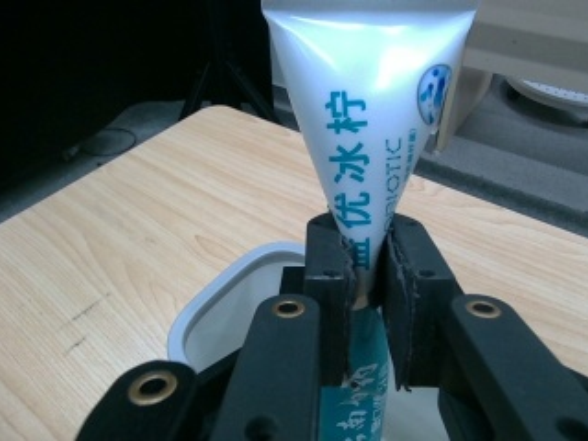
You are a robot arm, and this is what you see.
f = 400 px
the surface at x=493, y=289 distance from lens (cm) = 29.1
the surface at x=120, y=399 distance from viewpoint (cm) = 5.6
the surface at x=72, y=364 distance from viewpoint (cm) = 27.3
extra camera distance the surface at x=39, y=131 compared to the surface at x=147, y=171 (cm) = 86.5
